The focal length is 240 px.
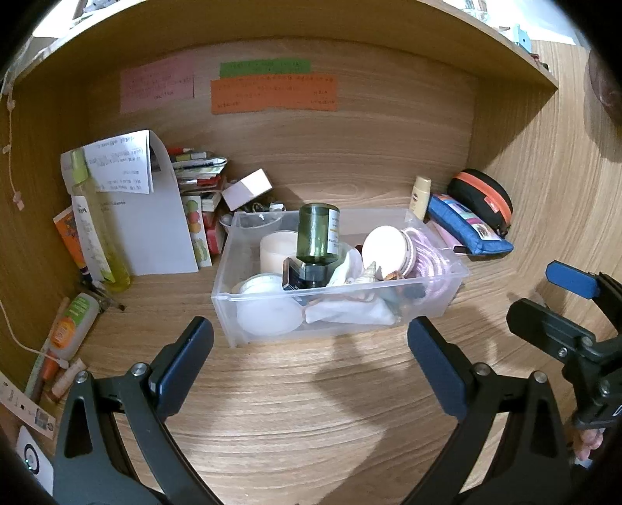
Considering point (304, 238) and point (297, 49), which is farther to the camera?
point (297, 49)

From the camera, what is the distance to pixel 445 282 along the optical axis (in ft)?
0.72

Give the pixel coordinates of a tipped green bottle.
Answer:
(318, 237)

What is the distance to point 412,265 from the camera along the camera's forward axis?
246 millimetres

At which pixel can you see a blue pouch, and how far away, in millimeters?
[470,227], 334 millimeters

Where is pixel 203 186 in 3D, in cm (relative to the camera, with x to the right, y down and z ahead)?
(-14.2, -8.6, 28.8)

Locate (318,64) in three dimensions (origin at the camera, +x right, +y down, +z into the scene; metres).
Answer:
(0.013, -0.305, 0.303)

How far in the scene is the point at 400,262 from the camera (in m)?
0.23

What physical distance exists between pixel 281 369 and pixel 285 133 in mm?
348

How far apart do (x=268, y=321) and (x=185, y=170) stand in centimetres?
22.9

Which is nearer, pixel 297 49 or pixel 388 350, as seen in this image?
pixel 388 350

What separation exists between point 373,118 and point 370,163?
3.46 inches

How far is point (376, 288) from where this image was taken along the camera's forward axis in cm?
20.6

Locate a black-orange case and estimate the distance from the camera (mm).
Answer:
(482, 198), 341 mm

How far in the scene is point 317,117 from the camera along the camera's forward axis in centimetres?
35.7

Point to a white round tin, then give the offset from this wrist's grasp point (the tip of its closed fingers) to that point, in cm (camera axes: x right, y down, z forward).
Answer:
(385, 249), offset (8.0, -3.7, 11.9)

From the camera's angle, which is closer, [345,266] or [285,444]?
[285,444]

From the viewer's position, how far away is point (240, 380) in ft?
0.64

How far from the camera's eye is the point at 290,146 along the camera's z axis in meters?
0.38

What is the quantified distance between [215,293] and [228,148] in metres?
0.28

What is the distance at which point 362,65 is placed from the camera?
30.9 centimetres

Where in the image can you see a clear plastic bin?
(435, 311)

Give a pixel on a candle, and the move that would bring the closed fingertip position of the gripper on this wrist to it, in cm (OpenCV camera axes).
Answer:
(278, 251), offset (-3.4, -3.5, 11.9)
